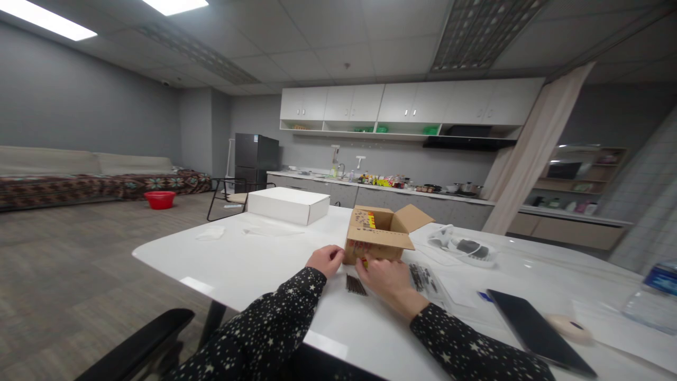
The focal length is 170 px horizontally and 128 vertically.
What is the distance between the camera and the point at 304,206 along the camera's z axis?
70.5 cm

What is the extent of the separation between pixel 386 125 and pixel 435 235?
2348mm

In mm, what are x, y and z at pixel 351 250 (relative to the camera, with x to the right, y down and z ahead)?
(35, 209, 451)

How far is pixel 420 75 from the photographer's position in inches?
76.95

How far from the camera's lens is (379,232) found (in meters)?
0.410

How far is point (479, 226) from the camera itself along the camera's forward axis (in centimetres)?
217.5

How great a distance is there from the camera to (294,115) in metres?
2.730

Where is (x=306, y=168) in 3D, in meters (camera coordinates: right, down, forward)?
(-0.599, -0.616, 3.198)

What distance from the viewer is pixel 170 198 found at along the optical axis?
2605mm

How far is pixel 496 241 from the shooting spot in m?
0.741

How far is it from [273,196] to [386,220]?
521 millimetres

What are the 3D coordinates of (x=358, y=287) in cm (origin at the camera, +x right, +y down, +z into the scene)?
(4.7, 29.3, 38.7)

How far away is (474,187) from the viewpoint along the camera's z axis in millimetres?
2392

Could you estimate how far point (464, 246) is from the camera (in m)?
0.580
